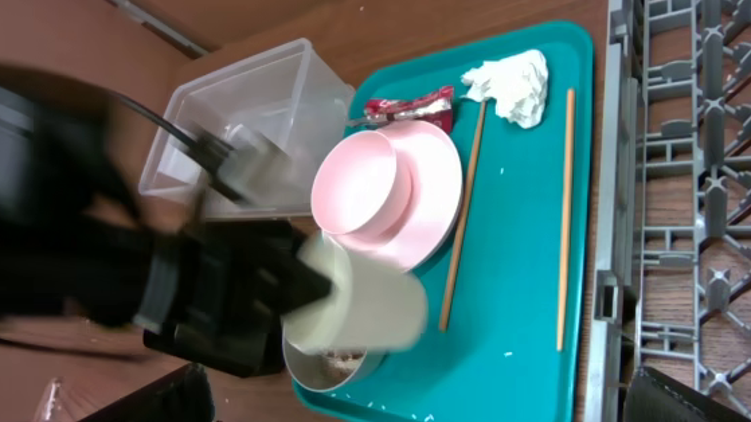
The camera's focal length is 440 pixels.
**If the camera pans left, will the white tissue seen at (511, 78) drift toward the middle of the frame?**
no

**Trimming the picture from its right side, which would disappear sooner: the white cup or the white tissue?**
the white tissue

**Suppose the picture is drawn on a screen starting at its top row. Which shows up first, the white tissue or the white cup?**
the white tissue

